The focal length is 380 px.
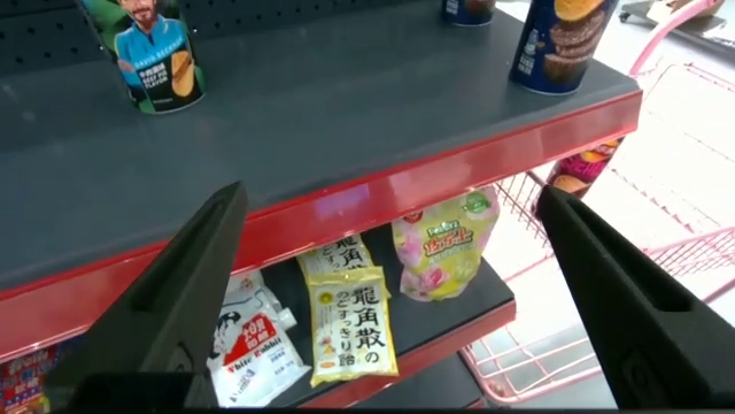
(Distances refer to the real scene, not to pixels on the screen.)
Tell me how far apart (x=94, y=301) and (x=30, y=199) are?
101 millimetres

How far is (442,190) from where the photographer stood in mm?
303

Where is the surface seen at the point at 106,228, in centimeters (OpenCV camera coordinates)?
(-16.8, 0.8, 24.2)

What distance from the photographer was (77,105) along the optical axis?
13.93 inches

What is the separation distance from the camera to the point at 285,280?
0.69 m

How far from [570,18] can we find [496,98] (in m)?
0.08

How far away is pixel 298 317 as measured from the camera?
0.64 m

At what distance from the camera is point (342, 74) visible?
0.38 m

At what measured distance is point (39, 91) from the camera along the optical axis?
1.229 ft

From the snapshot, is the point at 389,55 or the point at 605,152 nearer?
the point at 389,55

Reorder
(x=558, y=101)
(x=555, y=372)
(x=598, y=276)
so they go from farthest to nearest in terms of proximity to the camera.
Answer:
(x=555, y=372) → (x=558, y=101) → (x=598, y=276)

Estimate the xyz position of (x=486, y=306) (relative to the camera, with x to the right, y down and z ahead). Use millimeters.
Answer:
(211, 161, 666)

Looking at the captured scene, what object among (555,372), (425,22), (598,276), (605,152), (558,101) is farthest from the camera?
(555,372)

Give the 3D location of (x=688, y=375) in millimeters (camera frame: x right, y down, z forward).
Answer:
(57, 28, 67)

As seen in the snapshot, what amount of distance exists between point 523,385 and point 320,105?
1.04 m

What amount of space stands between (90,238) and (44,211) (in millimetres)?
53

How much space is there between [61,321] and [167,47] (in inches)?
8.52

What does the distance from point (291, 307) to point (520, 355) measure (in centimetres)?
79.6

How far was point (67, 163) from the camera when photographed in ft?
0.95

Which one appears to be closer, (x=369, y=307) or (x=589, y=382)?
(x=369, y=307)

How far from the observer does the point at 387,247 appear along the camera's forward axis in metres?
0.74

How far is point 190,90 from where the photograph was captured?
337 mm

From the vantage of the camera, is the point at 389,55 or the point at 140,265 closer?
the point at 140,265
